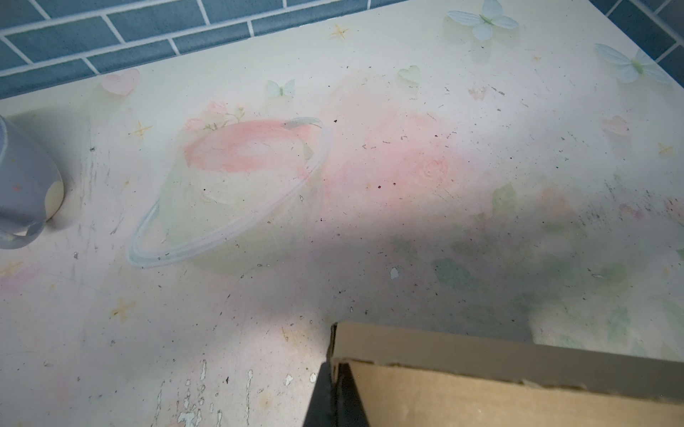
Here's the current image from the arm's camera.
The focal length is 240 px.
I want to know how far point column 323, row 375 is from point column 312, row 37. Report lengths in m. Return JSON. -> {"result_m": 0.465}
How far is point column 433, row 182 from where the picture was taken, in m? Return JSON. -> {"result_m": 0.306}
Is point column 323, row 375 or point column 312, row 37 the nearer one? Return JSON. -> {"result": "point column 323, row 375"}
